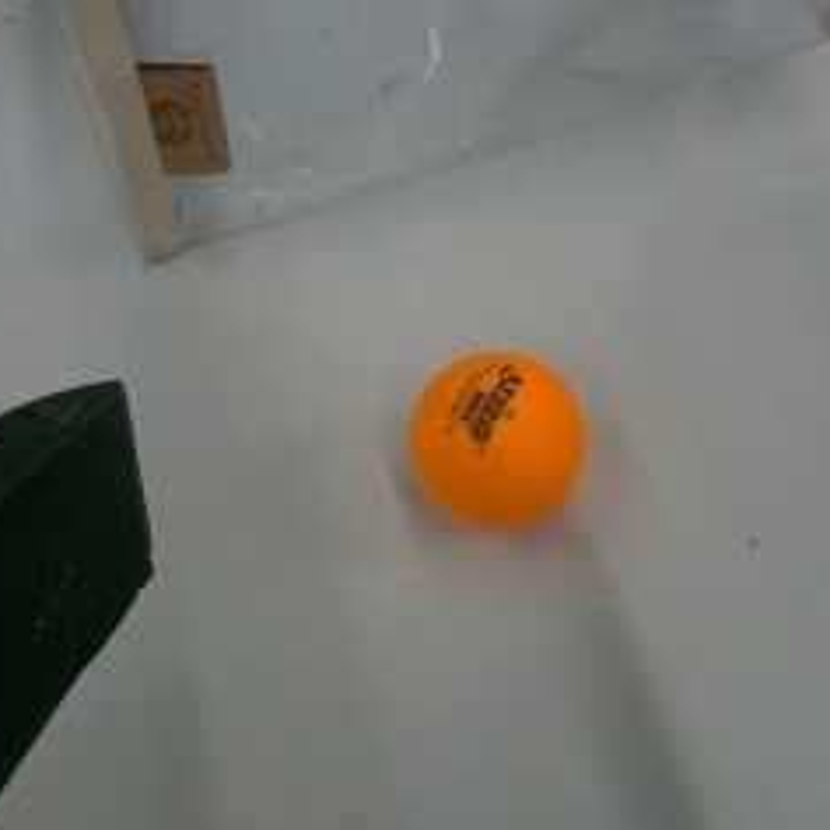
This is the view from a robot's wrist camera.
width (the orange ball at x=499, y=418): 3.7 centimetres
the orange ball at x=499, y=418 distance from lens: 15.7 centimetres
